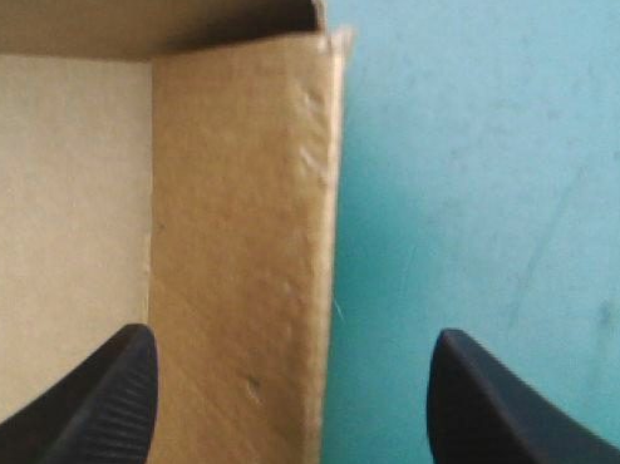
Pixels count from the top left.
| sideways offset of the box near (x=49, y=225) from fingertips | left 3.5 in |
